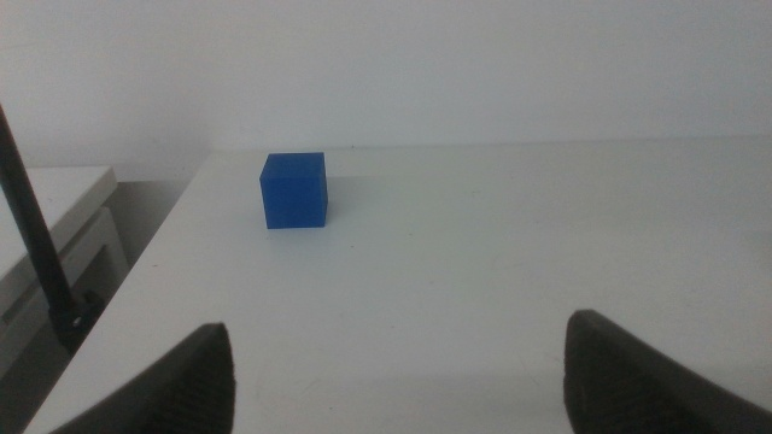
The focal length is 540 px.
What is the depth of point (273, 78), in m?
0.62
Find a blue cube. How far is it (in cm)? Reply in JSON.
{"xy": [294, 189], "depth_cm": 47.2}
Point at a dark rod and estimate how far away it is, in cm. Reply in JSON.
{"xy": [35, 241], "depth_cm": 44.4}
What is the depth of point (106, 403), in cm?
8.4
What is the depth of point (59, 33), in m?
0.59
